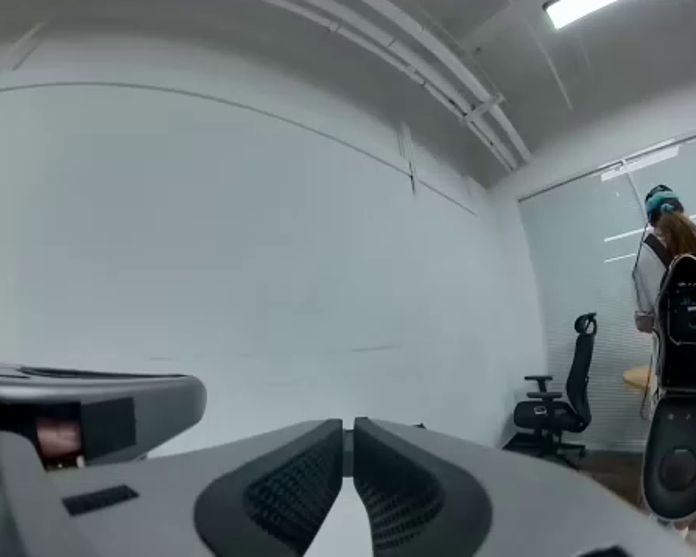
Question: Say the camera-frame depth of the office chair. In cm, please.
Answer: It's about 122 cm away.

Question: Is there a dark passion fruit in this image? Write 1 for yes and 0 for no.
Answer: 0

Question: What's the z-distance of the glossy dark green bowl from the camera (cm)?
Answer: I can't answer that: there isn't a glossy dark green bowl in the photo.

